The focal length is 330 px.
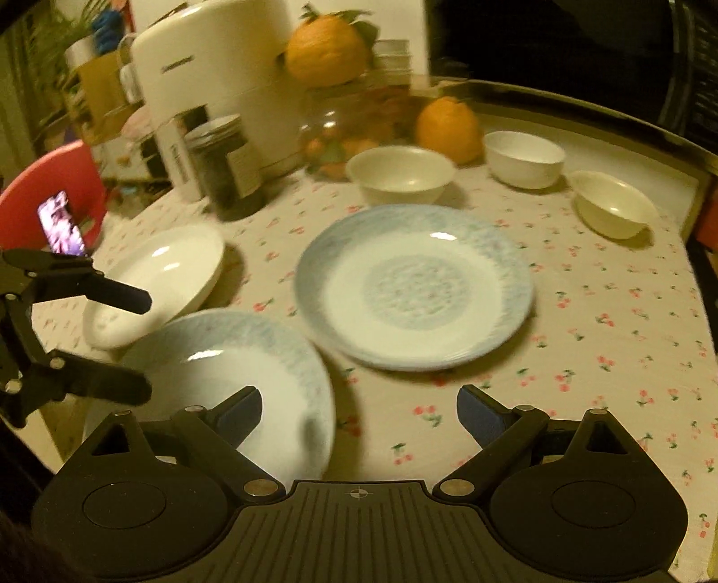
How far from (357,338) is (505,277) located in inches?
5.01

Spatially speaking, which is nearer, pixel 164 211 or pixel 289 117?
pixel 289 117

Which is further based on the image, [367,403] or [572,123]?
[572,123]

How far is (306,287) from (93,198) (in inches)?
25.00

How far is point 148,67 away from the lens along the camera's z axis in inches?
11.75

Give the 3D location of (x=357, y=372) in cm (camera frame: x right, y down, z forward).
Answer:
(-0.2, 4.2, 21.9)

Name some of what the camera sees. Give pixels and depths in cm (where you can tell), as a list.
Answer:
- dark glass jar (226, 165)
- white appliance (215, 80): 32.3 cm
- blue-patterned plate (237, 381)
- plain white plate (157, 278): 31.9 cm

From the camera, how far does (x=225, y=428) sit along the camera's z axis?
0.096m

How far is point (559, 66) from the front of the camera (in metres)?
0.283

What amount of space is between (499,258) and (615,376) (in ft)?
0.449

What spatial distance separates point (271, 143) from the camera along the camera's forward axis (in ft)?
1.351

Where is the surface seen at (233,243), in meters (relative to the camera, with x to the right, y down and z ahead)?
(-0.141, -0.072, 0.348)

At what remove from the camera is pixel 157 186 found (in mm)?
1089

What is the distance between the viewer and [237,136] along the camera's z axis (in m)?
0.328

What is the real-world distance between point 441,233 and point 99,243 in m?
0.690

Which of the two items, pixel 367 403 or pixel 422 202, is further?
pixel 422 202

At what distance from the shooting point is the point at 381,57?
14.80 inches

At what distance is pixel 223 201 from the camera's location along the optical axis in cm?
36.8
